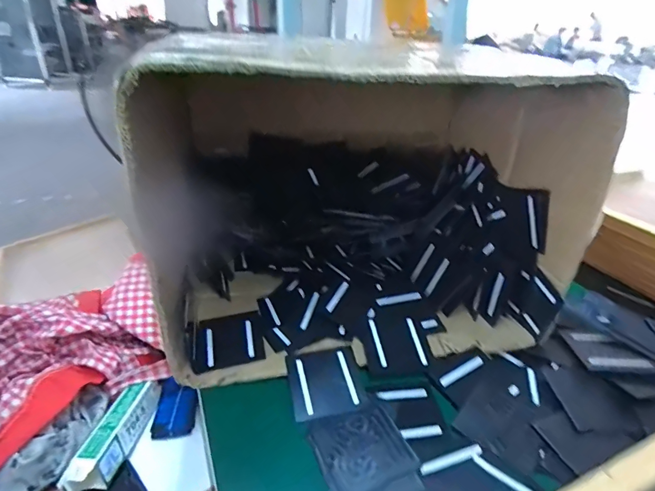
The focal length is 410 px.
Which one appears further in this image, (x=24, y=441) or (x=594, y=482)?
(x=24, y=441)

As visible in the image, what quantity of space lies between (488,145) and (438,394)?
0.37 meters

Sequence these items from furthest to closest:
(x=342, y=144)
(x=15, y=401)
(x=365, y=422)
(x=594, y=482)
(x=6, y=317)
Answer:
(x=342, y=144)
(x=6, y=317)
(x=15, y=401)
(x=365, y=422)
(x=594, y=482)

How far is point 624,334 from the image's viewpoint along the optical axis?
1.727 ft

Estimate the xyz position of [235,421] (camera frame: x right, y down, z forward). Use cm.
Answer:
(-9.6, 18.4, 43.1)

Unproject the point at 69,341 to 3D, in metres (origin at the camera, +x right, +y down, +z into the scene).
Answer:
(-0.336, 0.125, 0.537)

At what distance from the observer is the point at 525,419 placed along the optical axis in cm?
42.5

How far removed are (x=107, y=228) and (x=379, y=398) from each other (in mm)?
1017

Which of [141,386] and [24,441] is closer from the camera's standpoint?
[24,441]

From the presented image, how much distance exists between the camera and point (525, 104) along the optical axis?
527 millimetres

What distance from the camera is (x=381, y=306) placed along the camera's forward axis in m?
0.54

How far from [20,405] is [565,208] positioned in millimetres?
653

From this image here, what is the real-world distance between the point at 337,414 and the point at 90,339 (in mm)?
354

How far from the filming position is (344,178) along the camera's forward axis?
70.9cm

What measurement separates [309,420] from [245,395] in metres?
0.08

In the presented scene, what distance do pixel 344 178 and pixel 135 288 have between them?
1.223 feet

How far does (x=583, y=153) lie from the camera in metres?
0.44

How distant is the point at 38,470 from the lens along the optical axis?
1.392ft

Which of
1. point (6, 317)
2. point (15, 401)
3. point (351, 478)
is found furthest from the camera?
point (6, 317)

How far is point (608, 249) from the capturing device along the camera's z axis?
639 mm

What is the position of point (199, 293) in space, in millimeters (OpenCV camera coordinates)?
(-174, 65, 559)

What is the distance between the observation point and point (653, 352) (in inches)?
19.21

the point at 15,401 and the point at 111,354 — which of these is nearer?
the point at 15,401
